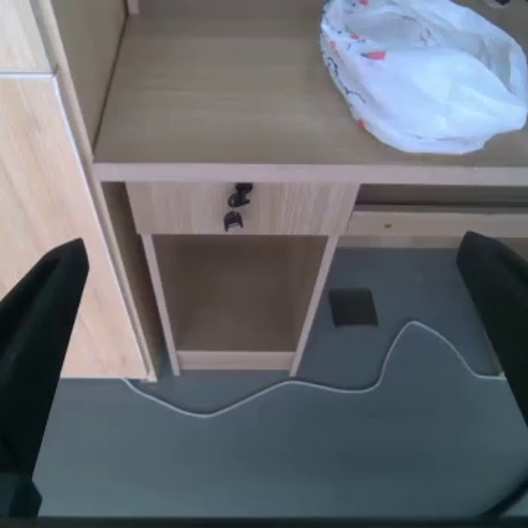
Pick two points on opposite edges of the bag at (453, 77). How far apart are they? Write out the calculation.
Actual size: about 24.4 cm
Edge pixels: (332, 77), (527, 77)
Size in pixels = 527 - 332 = 195 px
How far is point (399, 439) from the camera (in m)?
1.076
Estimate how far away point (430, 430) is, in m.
1.089
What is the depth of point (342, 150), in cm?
57.7
